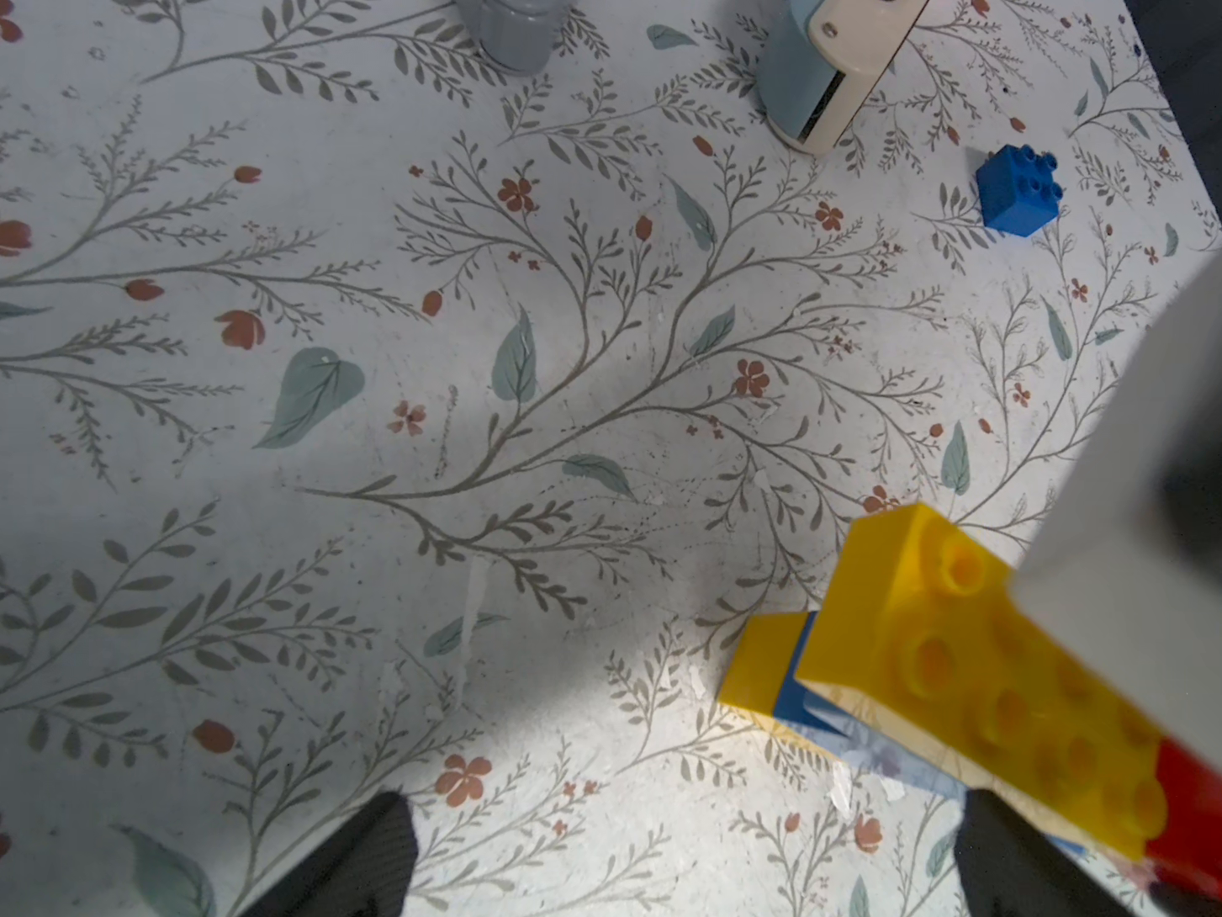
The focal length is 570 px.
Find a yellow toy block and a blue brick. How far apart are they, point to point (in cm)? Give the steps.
Yellow toy block: at (925, 654), depth ≈ 9.1 cm
Blue brick: at (1020, 194), depth ≈ 28.4 cm
Offset across the image ≈ 21.1 cm
Depth offset = 28.4 − 9.1 = 19.3 cm
Distance = √(offset across the image² + depth offset²) = √(21.1² + 19.3²) = 28.6 cm
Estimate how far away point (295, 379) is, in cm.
16.7
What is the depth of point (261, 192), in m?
0.173
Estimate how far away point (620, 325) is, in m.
0.210
